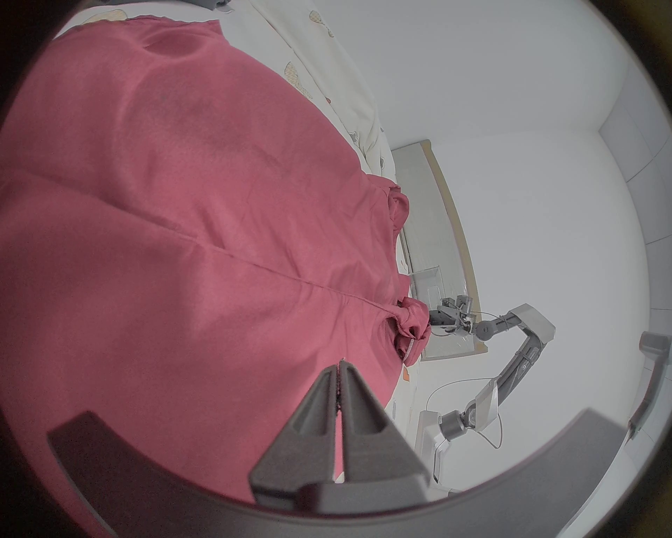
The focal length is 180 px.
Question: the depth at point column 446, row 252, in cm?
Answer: 99.9 cm.

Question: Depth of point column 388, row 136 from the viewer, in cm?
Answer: 106.6 cm.

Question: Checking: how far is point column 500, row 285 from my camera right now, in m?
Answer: 0.886 m.

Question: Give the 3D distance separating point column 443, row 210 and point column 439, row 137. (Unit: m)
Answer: 0.639 m.

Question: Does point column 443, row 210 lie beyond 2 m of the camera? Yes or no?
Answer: No.

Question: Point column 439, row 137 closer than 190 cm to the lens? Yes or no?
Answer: Yes.

